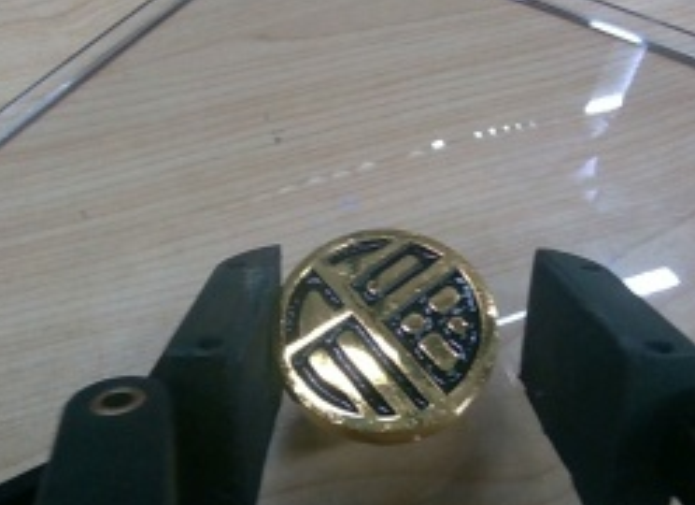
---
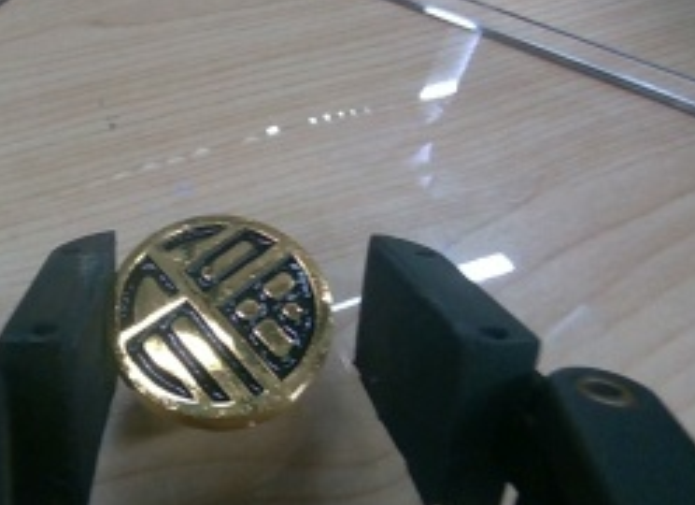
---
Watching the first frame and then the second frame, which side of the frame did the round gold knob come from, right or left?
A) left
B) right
B) right
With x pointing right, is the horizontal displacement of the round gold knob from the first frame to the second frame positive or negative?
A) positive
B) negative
B) negative
